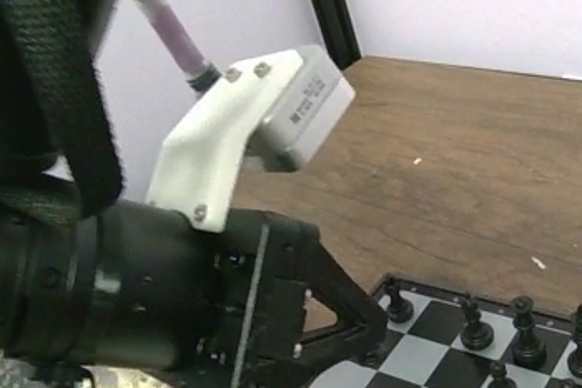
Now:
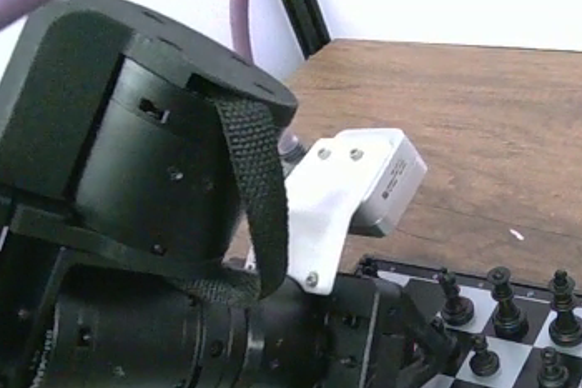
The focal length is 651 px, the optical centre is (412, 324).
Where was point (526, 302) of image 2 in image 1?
[546, 331]
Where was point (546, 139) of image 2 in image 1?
[571, 169]
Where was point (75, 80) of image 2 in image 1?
moved
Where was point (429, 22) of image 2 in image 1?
[460, 45]
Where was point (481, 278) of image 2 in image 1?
[502, 305]
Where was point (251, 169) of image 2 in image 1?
moved
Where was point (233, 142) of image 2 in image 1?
moved
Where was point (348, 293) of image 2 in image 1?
moved
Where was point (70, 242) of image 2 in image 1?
moved
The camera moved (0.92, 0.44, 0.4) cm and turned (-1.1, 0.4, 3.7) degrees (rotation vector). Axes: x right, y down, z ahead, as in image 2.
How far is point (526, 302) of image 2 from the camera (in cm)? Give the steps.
Match in image 1: (546, 331)
Lens distortion: small
With the camera's turn undone = (546, 331) rotated by (1.1, -0.4, -3.7) degrees = (541, 310)
Parallax in x = 541 − 526 = 15 px
Pixels from centre = 541 − 412 = 129 px
Depth = (focal length × move right − pixels from centre × move ahead) ÷ parallax = (651 × 0.92 − 129 × 0.4) ÷ 15 = (598.92 − 51.6) ÷ 15 = 547.32 ÷ 15 = 36.5 cm
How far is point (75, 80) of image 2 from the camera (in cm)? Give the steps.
Match in image 1: it moved, so can't triangulate
Estimated depth ≈ 15.5 cm
